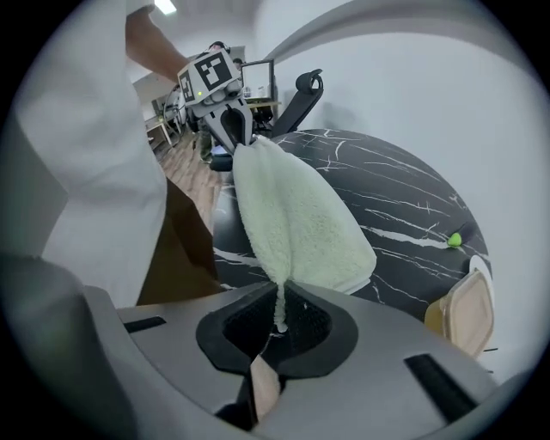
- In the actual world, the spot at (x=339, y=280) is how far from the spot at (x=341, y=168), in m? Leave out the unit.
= 0.255
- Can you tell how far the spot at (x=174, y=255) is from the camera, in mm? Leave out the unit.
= 184
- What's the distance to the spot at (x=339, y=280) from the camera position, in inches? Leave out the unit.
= 5.3
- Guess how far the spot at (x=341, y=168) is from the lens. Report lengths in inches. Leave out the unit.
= 11.0
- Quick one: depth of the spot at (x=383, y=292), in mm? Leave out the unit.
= 121
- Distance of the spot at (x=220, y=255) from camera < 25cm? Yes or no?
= yes
